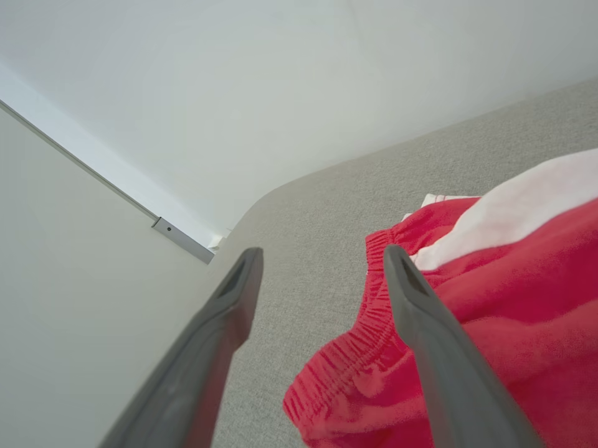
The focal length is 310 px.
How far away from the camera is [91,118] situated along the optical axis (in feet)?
2.781

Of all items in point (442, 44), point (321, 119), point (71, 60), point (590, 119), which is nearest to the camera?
point (590, 119)

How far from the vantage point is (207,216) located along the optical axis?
3.164ft

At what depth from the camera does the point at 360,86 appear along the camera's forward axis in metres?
0.455

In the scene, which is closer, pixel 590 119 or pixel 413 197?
pixel 590 119

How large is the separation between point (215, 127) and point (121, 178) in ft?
1.262

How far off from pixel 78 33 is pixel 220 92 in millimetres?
317

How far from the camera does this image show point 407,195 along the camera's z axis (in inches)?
10.37

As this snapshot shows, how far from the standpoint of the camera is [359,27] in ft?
1.311

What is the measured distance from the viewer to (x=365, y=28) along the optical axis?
0.397m

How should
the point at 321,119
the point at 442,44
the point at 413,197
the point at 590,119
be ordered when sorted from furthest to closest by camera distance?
the point at 321,119 → the point at 442,44 → the point at 413,197 → the point at 590,119

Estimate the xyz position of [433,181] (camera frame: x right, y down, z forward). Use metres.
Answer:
(0.114, -0.036, 0.250)

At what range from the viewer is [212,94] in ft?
1.995

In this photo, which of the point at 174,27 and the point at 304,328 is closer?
the point at 304,328

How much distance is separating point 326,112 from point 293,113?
0.063 m

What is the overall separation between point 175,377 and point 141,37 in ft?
2.246

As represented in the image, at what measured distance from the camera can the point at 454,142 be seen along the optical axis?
27.1cm

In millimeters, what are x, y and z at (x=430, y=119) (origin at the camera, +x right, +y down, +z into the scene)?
(191, -153, 436)

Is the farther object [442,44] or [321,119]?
[321,119]

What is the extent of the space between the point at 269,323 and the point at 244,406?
0.071 m

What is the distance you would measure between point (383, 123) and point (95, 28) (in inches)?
22.29

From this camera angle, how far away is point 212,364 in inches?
2.70

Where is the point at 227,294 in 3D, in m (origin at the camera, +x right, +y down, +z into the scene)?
(-0.020, 0.020, 0.087)
